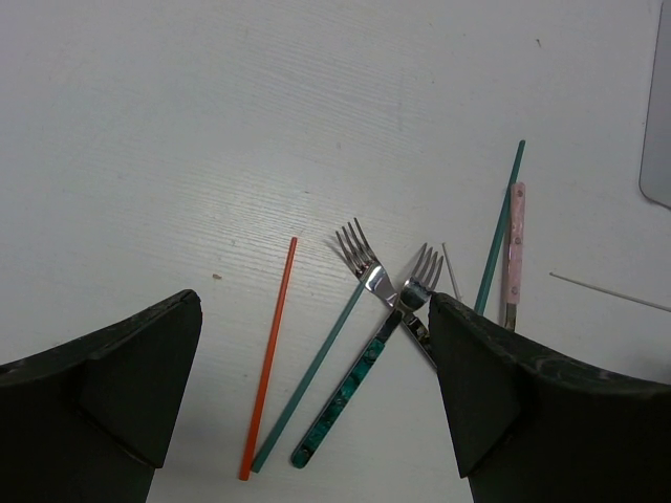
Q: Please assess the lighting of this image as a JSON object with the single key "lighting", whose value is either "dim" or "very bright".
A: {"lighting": "dim"}
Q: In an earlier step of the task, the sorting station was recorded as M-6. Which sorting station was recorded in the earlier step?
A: The sorting station was recorded as M-6.
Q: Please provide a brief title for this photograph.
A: Utensils and Sticks on White Surface
Q: The pink-handled utensil located at [514, 253] nearer to the lens than pixel [536, 410]? True or false?
A: False
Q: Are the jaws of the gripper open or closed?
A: The jaws of the gripper are open.
